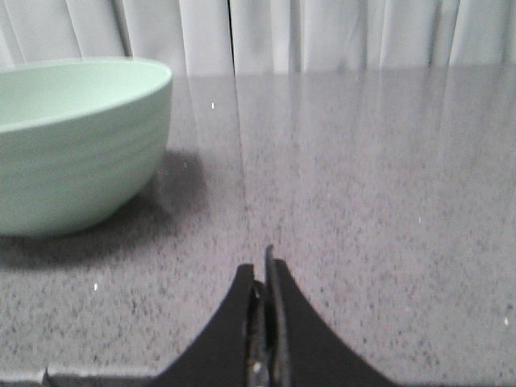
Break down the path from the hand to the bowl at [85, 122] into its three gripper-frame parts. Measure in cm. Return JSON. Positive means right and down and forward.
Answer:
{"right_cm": -9.7, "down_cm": -2.5, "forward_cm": 11.8}
